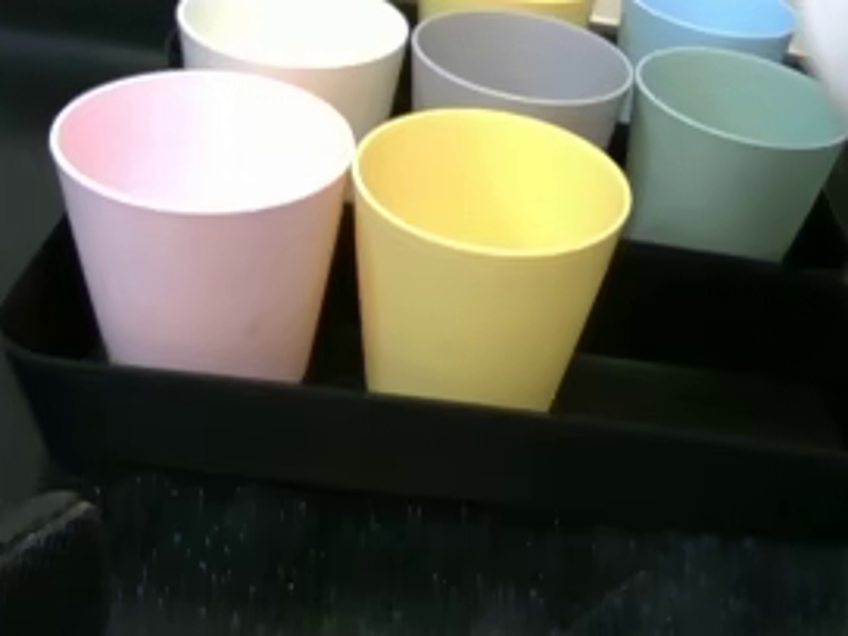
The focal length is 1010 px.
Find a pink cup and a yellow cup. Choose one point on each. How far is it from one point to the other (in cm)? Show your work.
Pink cup: at (204, 154), depth ≈ 29.2 cm
Yellow cup: at (487, 194), depth ≈ 30.4 cm
Offset across the image ≈ 8.2 cm
Depth offset = 30.4 - 29.2 = 1.2 cm
Distance = √(offset across the image² + depth offset²) = √(8.2² + 1.2²) = 8.3 cm
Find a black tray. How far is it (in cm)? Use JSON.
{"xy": [780, 388], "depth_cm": 35.4}
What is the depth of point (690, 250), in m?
0.329
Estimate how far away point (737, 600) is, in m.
0.279
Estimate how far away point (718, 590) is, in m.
0.280
